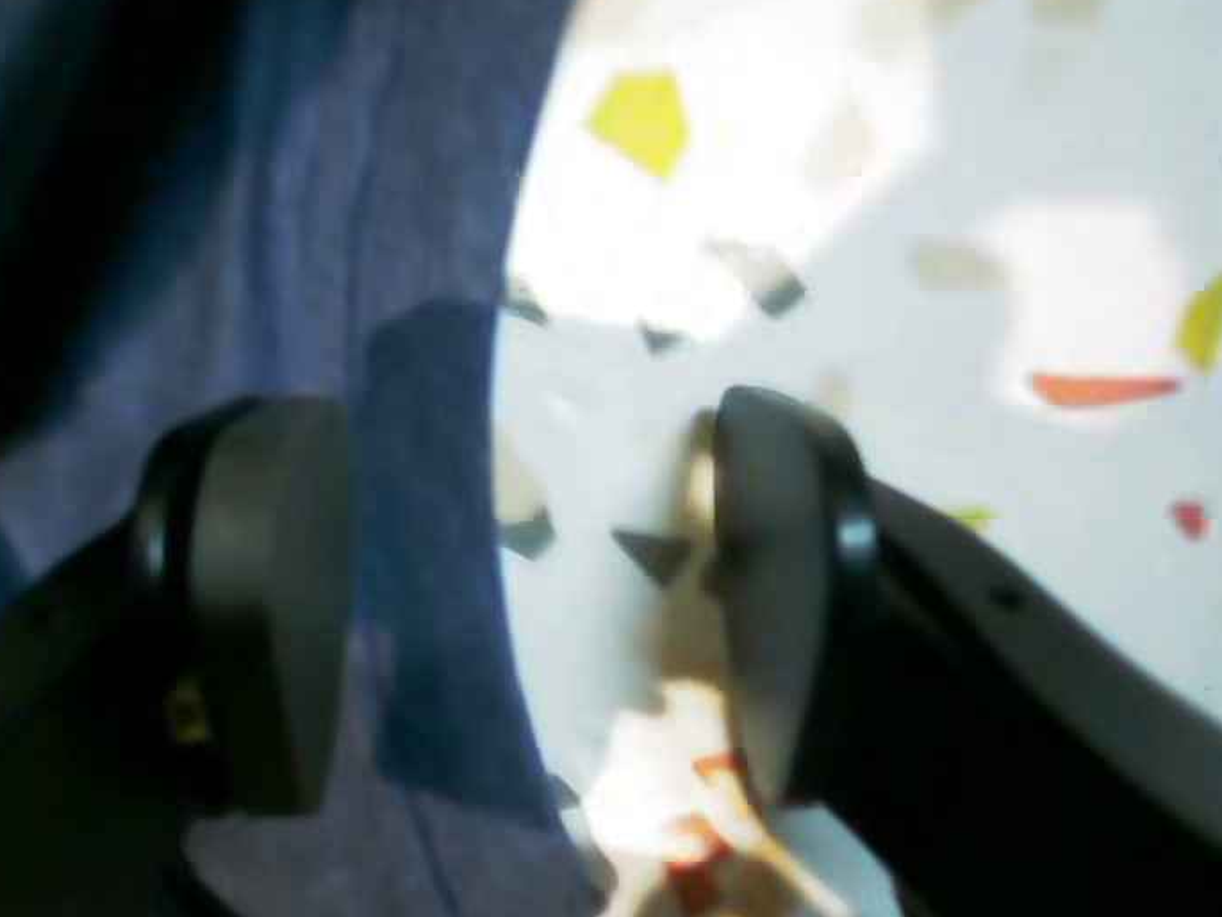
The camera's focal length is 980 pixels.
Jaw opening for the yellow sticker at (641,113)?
Approximately 1.1 cm.
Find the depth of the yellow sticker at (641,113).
Approximately 11.0 cm.
